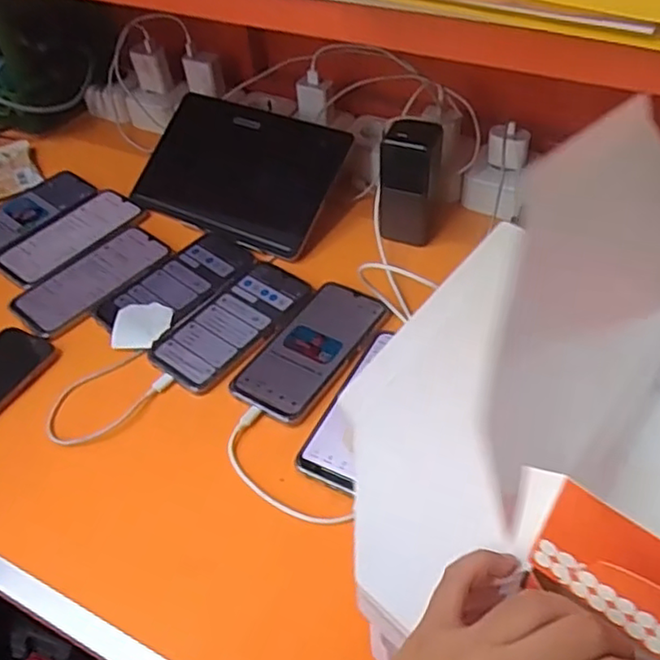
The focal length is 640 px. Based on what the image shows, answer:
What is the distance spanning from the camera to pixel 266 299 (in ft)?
2.179

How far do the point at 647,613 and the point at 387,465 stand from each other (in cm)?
12.7

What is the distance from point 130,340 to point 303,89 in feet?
1.247

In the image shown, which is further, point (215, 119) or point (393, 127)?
point (215, 119)

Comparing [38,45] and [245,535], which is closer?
[245,535]

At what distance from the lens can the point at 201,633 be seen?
681mm

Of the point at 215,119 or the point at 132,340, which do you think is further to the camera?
the point at 215,119

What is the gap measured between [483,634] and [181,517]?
454mm

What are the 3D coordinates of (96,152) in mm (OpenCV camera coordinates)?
(-315, -240, 867)

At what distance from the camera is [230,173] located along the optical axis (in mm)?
759

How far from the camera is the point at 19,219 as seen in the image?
768 mm

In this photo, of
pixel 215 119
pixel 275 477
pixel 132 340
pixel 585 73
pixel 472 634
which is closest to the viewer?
pixel 472 634

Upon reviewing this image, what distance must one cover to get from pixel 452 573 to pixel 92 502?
1.405 ft

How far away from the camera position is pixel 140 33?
0.841m

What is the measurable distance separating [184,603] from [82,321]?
313 mm

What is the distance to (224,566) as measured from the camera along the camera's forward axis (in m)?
0.685

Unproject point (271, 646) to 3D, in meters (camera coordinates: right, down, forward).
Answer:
(-0.064, 0.345, 0.701)

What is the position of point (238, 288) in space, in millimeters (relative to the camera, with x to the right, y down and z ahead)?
(-96, -44, 674)

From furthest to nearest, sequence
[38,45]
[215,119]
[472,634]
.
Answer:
1. [38,45]
2. [215,119]
3. [472,634]

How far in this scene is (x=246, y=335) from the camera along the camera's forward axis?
634mm

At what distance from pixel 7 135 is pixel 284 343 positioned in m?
0.575

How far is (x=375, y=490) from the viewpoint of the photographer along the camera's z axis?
0.318m

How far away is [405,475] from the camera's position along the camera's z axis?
0.325m
